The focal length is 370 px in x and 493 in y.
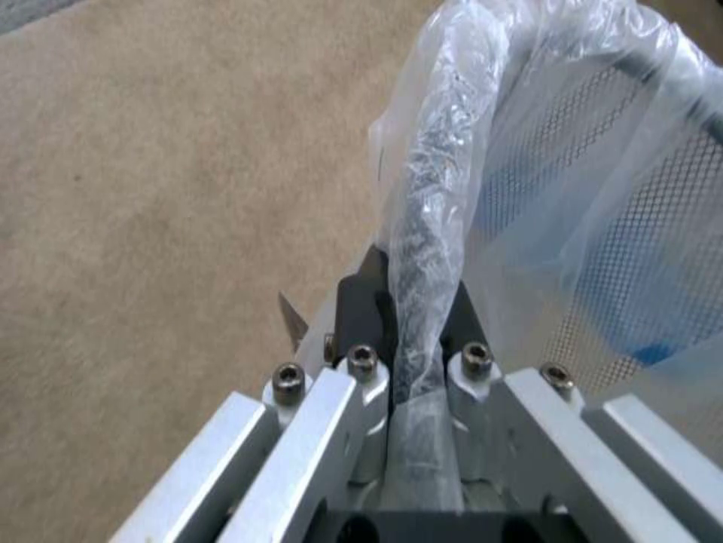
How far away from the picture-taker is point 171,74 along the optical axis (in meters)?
0.55

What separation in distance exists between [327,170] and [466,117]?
0.49m

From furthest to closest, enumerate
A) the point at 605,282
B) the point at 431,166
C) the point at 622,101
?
the point at 605,282 → the point at 622,101 → the point at 431,166

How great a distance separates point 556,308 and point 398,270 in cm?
16.0

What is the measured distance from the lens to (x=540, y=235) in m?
0.21

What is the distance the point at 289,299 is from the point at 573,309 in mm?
362

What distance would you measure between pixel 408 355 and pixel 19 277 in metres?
0.49

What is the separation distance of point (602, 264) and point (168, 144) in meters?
0.53

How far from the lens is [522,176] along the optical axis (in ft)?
0.62

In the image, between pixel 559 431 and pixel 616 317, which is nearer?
pixel 559 431

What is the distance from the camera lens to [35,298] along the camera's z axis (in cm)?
40.1

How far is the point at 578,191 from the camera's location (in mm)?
194

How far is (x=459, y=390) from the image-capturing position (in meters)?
0.09

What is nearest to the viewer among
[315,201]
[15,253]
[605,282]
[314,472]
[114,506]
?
[314,472]

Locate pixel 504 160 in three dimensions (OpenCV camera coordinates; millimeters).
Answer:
(71, -43, 183)

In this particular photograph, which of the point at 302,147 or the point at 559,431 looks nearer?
the point at 559,431

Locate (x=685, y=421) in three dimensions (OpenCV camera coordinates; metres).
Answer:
(0.168, 0.057, 0.189)

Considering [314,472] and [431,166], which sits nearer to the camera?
[314,472]

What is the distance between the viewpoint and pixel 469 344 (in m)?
0.10

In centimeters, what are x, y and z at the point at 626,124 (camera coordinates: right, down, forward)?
(12.4, -5.3, 17.0)

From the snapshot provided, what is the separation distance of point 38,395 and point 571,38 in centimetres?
50.7

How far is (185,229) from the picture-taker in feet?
1.59

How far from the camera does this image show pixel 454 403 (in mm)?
98
